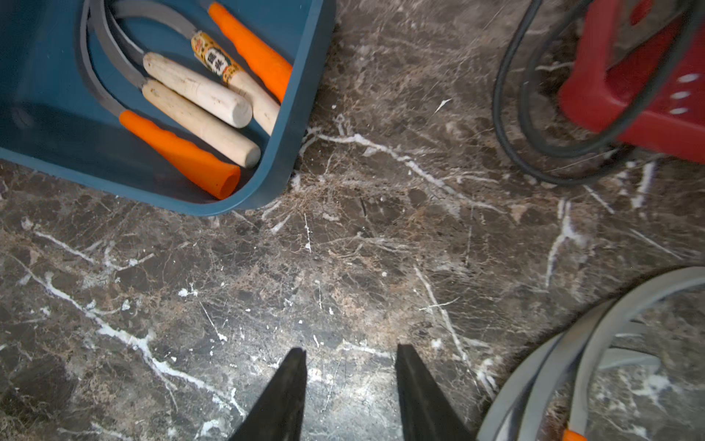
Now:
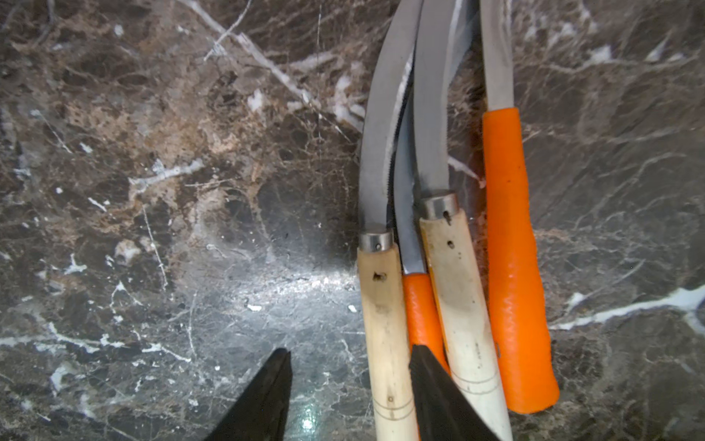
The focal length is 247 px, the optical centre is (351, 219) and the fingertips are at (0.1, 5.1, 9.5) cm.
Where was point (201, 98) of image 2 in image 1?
[407, 325]
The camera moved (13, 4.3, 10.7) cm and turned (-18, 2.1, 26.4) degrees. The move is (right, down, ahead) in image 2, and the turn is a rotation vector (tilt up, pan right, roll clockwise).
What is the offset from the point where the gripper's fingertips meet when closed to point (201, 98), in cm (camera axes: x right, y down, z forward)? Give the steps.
In image 1: (407, 325)
Lens distortion: small
Without the rotation = (407, 325) rotated by (18, -2.1, -26.4) degrees = (416, 213)
Shift in x = 416 - 201 = 215 px
Pixels from centre = 416 - 351 = 65 px
Depth = (focal length * move right - pixels from centre * move ahead) / shift = (247 * 13 - 65 * 10.7) / 215 = (3211 - 695.5) / 215 = 2515.5 / 215 = 11.7 cm
Right of the camera ~ -7.2 cm
Down from the camera ~ -5.3 cm
From the fingertips = (right, down, depth) - fingertips = (-7.2, -5.3, 11.7) - (0.1, 5.1, 9.5) = (-7.3, -10.4, 2.2) cm
Is that point where the fingertips would close? no
